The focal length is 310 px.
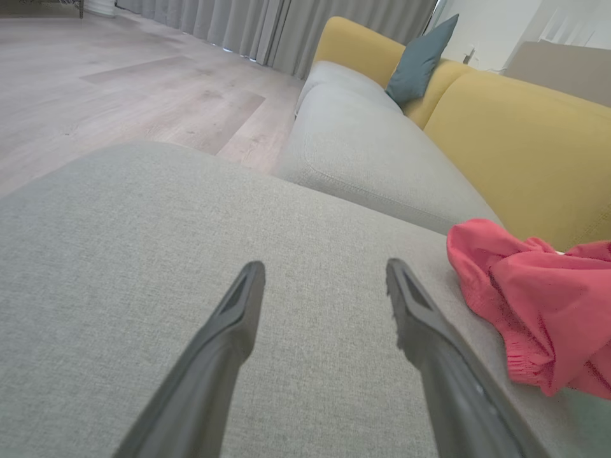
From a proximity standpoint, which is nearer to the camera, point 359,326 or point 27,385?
point 27,385

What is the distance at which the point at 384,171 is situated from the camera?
0.679 m

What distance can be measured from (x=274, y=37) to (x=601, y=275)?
3721 millimetres

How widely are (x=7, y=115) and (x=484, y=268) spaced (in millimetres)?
1403

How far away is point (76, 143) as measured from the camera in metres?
1.020

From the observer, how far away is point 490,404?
0.176ft

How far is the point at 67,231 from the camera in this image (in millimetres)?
249

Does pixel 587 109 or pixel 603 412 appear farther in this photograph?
pixel 587 109

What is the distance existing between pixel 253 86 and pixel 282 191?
7.483 ft

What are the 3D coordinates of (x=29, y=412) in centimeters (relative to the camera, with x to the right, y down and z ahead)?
(-13.5, 9.0, 14.9)

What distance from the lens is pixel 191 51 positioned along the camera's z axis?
8.855 ft

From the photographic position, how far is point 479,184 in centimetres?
96.5

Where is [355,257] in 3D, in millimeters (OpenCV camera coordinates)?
(53, 31, 326)

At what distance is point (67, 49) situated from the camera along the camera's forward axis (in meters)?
1.697

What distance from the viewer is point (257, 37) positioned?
328.3 centimetres

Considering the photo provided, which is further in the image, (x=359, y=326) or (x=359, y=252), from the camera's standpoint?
(x=359, y=252)

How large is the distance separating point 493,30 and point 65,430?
2461 millimetres

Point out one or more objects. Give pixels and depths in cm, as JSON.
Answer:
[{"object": "teal pillow", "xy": [422, 60], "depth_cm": 167.9}, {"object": "yellow backrest", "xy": [552, 153], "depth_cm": 72.7}, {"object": "cushion", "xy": [75, 285], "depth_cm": 21.0}, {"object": "garment", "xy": [558, 306], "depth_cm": 23.0}]
